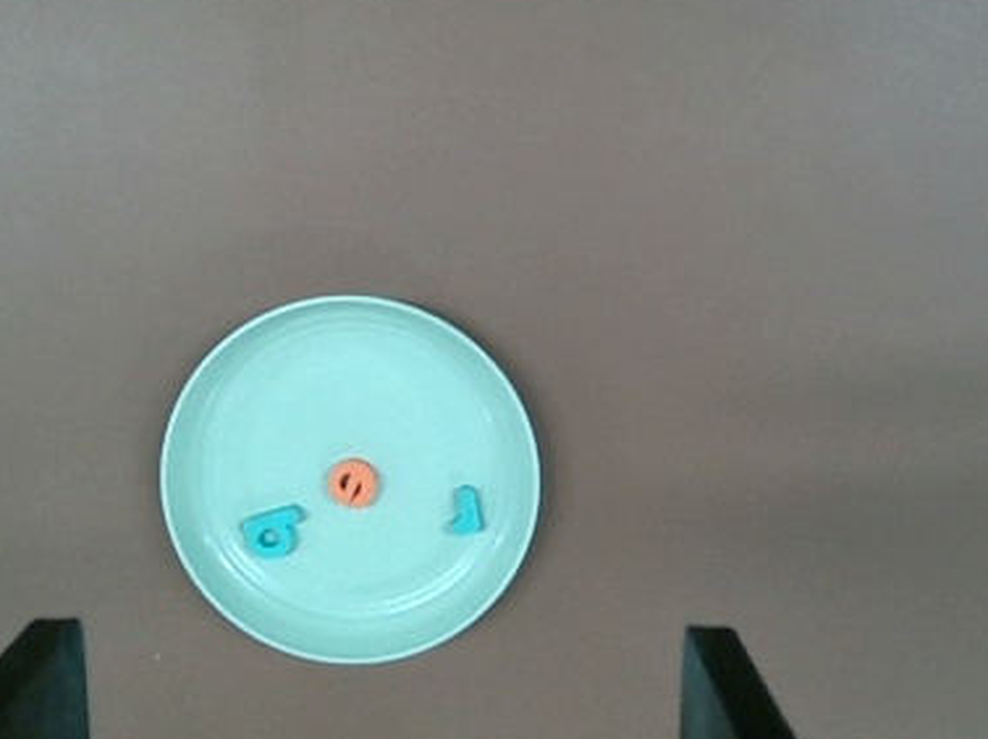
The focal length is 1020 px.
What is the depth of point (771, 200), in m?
0.534
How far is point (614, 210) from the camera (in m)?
0.537
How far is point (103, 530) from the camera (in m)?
0.562
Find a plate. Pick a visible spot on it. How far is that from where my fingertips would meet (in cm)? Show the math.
Where the fingertips would meet: at (393, 648), depth ≈ 16.4 cm
Plate: at (352, 459), depth ≈ 54.6 cm
Ahead = object depth - fingertip depth = 54.6 - 16.4 = 38.2 cm
Right of the fingertips ≈ -4.7 cm
Down from the fingertips ≈ 3.7 cm
Total distance = √(ahead² + right² + down²) = √(38.2² + (-4.7)² + 3.7²) = 38.7 cm
